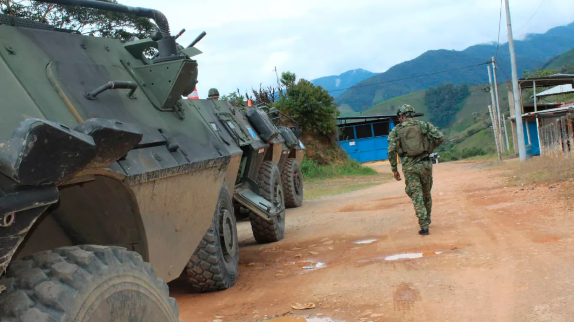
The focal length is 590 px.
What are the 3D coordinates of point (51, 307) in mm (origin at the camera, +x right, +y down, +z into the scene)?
(-777, 485, 1964)

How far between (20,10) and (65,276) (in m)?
16.4

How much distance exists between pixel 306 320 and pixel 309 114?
78.2ft

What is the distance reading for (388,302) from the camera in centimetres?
439

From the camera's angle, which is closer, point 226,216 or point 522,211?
point 226,216

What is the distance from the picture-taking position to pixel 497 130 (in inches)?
1136

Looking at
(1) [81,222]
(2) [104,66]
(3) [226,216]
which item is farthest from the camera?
(3) [226,216]

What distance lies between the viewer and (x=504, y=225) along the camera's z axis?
721 cm

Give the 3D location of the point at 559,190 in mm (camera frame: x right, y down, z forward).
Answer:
(4263, 463, 9297)

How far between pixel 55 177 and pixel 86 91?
4.95 feet

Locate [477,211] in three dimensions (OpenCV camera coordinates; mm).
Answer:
(2827, 749, 8797)

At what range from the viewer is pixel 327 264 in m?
6.23

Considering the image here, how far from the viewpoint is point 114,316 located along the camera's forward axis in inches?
88.4

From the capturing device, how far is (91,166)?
94.7 inches

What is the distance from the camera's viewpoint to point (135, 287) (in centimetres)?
242

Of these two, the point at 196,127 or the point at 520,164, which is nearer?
the point at 196,127

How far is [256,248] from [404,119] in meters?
2.57

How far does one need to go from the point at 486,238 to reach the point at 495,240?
17cm

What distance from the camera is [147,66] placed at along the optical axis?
14.2 ft

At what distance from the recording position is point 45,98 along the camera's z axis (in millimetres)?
2949

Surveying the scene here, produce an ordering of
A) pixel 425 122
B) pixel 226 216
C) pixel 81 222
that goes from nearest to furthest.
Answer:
pixel 81 222 < pixel 226 216 < pixel 425 122

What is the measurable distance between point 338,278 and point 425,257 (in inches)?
40.1

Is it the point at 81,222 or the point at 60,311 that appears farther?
the point at 81,222
